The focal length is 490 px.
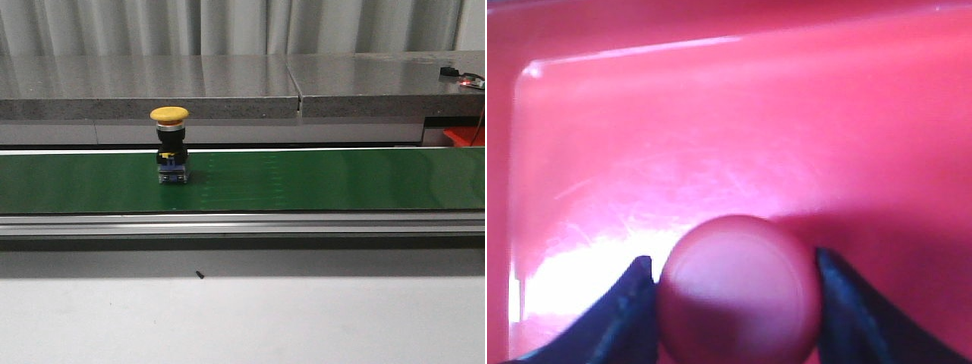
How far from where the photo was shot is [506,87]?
0.665 ft

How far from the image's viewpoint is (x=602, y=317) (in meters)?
0.086

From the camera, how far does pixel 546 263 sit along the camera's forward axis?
19.8 centimetres

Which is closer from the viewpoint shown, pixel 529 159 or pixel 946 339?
pixel 946 339

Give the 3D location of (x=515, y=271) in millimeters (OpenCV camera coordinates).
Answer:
(-86, 36, 200)

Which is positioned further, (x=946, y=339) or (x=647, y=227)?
(x=647, y=227)

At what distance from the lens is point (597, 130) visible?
20.0 cm

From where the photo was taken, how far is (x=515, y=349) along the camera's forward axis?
0.195 meters

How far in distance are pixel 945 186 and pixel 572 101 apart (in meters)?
0.148

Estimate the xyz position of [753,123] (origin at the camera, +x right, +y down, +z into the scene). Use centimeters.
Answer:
(0.9, -2.3, 18.7)

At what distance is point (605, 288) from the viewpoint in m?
0.193

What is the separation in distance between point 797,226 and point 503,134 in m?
0.127

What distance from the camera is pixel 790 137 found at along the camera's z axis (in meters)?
0.183

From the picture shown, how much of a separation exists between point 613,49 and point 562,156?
0.049 metres

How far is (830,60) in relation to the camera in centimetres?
18.3

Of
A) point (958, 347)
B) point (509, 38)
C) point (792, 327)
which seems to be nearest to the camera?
point (792, 327)

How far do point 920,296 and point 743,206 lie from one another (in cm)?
6.8

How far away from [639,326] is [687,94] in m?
0.118

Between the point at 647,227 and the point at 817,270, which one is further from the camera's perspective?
the point at 647,227

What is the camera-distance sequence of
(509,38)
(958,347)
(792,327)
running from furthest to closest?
(509,38) → (958,347) → (792,327)

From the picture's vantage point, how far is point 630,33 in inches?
7.37

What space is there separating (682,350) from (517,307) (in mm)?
122

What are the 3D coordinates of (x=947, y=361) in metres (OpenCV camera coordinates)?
(0.031, 0.025, 0.071)
